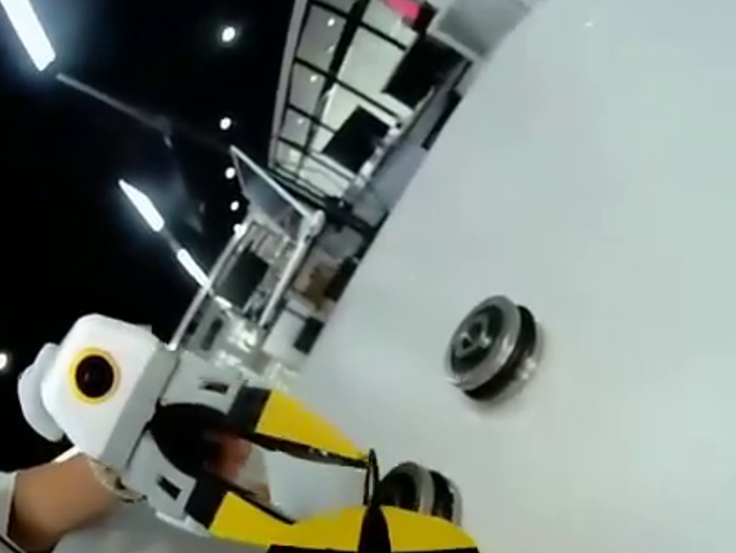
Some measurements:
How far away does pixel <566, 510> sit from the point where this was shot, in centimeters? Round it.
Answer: ~8 cm
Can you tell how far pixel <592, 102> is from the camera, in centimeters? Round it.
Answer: ~21 cm
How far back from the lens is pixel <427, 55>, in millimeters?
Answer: ~2874 mm
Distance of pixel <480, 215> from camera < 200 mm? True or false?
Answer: false
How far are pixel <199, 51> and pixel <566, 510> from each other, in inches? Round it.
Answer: ~151 in
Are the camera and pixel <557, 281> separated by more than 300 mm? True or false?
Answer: false
